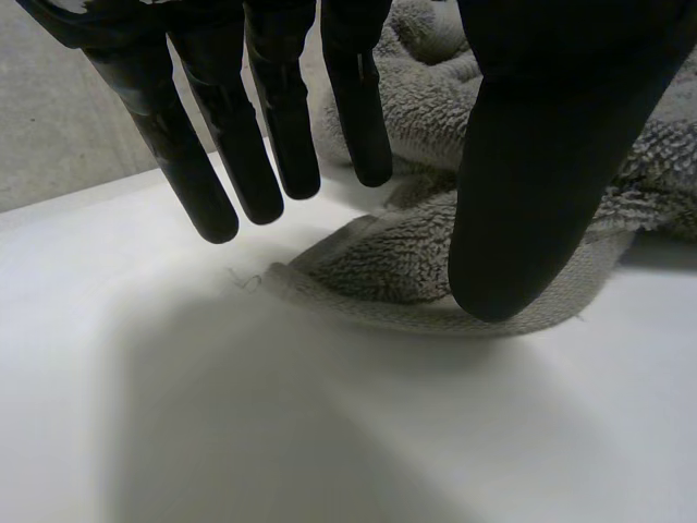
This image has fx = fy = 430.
**Question:** So which is further, pixel (4, 219) or pixel (108, 257)?
[A] pixel (4, 219)
[B] pixel (108, 257)
**Answer:** [A]

**Question:** i need the depth for pixel (101, 242)
[A] 0.134 metres
[B] 0.607 metres
[C] 0.285 metres
**Answer:** [C]

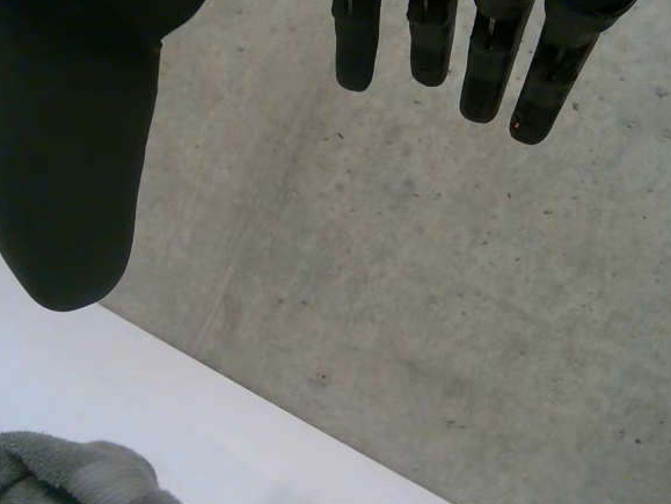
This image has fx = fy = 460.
**Question:** i need the depth for pixel (392, 355)
[A] 1.261 metres
[B] 0.692 metres
**Answer:** [B]

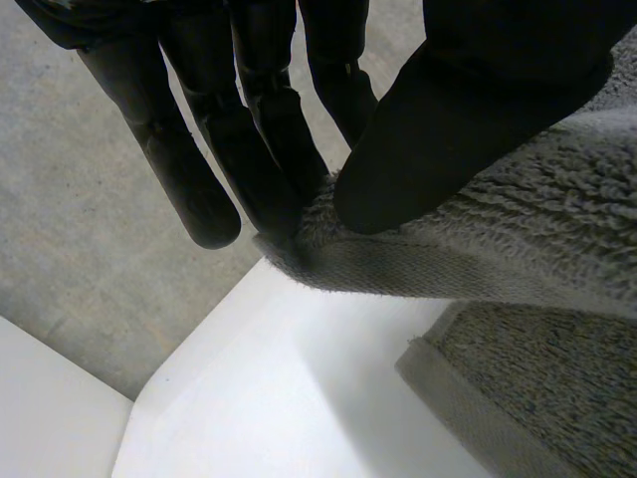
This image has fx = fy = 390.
**Question:** i need the depth for pixel (250, 292)
[A] 0.152 metres
[B] 0.085 metres
[C] 0.485 metres
[D] 0.271 metres
**Answer:** [C]

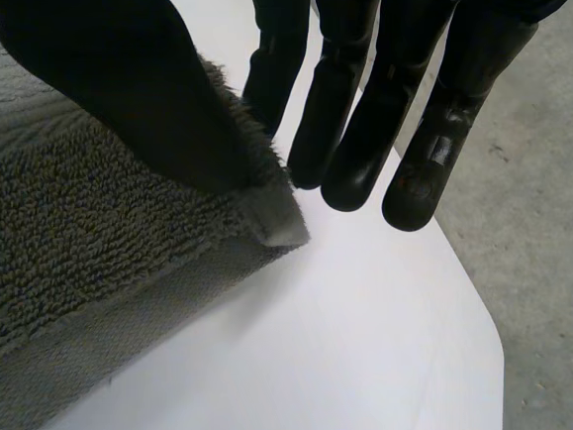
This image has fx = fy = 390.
**Question:** i need the depth for pixel (569, 103)
[A] 0.777 metres
[B] 2.541 metres
[C] 0.430 metres
[D] 1.406 metres
**Answer:** [C]

